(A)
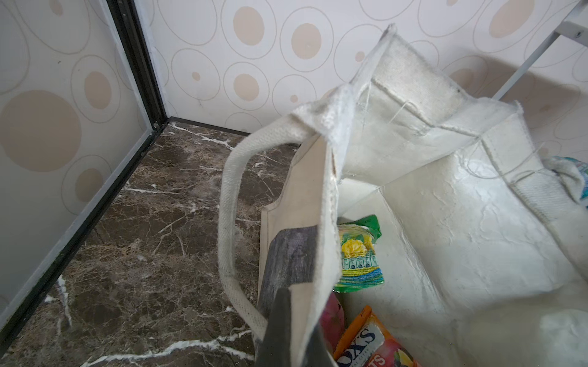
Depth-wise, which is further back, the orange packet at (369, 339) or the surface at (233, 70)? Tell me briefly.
The surface at (233, 70) is deeper.
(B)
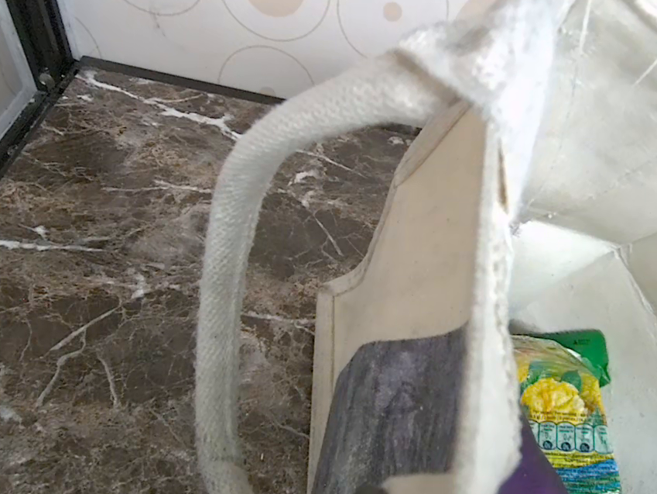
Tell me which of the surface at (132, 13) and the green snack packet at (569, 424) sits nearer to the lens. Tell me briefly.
The closer one is the green snack packet at (569, 424).
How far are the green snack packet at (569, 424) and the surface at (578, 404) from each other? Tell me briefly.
Estimated: 0.4in.
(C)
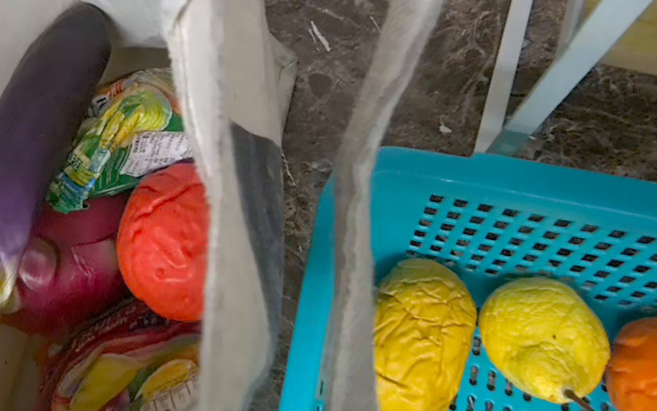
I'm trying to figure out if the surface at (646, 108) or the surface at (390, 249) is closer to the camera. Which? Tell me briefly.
The nearer one is the surface at (390, 249).
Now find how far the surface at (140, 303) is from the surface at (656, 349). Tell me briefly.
roughly 10.2in
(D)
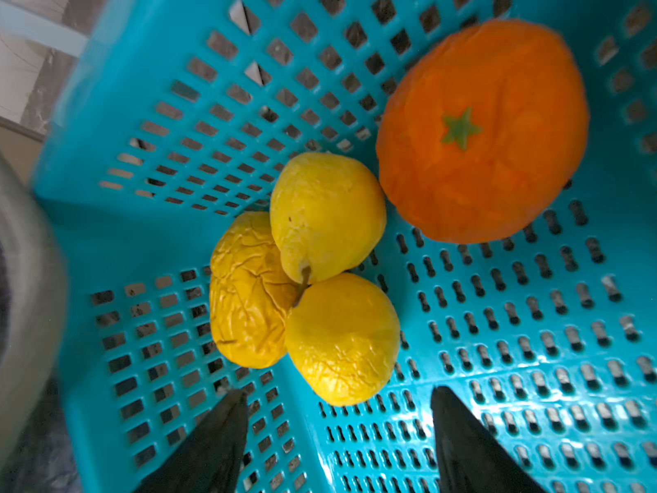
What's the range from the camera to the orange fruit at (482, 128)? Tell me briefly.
Close to 2.9in.
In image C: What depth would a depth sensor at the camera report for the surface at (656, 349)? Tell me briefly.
About 12.3in from the camera.
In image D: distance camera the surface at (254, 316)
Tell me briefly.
5.6in or so.
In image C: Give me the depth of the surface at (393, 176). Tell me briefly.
It's about 10.6in away.
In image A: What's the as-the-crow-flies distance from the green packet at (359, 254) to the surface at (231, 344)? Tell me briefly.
I'd say 7.9in.
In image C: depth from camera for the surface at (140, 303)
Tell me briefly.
That's 12.5in.
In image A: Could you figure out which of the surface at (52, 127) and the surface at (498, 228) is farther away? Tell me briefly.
I think the surface at (52, 127).
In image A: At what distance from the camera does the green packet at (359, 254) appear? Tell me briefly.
9.7in or so.
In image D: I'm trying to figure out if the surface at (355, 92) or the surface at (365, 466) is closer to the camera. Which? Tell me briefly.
That would be the surface at (355, 92).
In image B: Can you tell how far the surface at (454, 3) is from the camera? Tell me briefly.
Close to 18.2in.
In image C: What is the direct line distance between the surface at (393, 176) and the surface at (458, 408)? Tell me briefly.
Just about 5.7in.
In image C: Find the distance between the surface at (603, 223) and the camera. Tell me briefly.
It's 10.8in away.
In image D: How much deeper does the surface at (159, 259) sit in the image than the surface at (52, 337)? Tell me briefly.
Around 2.4in deeper.
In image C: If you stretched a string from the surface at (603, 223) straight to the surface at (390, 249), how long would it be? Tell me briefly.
4.1in
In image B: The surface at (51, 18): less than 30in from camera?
Yes.
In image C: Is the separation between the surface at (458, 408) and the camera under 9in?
No.
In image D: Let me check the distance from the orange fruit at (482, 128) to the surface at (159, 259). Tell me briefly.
Straight line: 6.7in.
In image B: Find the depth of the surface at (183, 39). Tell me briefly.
20.9in from the camera.
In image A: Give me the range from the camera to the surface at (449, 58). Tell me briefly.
Somewhere near 16.1in.
